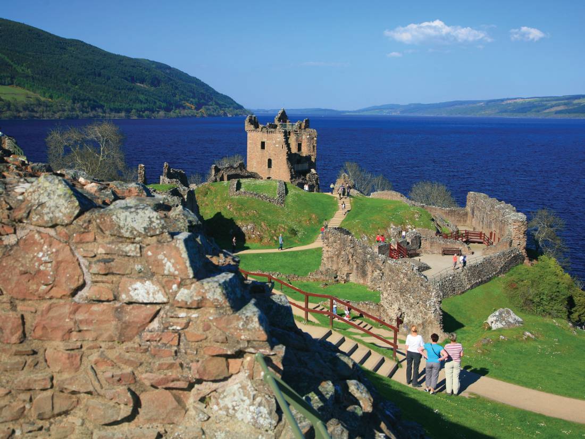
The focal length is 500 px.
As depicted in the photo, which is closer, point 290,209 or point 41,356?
point 41,356

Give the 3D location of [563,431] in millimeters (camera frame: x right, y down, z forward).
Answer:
(8038, 6279, 14828)

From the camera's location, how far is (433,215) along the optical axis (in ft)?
177

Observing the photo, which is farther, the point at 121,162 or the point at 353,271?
the point at 121,162

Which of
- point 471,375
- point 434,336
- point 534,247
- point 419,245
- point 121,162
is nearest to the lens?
point 434,336

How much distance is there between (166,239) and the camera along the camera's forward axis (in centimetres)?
606

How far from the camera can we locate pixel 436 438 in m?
11.2

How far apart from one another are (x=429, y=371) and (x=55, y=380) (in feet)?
39.8

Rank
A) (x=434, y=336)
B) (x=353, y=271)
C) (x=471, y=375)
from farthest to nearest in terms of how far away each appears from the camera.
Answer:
(x=353, y=271)
(x=471, y=375)
(x=434, y=336)

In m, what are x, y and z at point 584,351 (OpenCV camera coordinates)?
(14.60, 6.61, 24.97)

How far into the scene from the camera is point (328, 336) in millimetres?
17688

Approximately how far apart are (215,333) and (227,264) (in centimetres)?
161

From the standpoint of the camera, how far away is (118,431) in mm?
5969

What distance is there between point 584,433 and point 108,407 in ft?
47.7

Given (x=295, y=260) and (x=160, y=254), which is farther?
(x=295, y=260)

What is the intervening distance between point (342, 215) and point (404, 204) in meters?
6.96

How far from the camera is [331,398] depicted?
7051 mm

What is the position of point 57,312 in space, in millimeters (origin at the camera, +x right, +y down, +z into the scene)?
(-2804, 1105, 5969)

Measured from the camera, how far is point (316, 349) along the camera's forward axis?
27.9 feet

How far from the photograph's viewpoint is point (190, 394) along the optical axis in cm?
605

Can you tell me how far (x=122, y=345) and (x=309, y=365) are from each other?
2.87 meters

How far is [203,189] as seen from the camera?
49625 millimetres

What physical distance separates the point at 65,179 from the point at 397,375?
13.9 metres
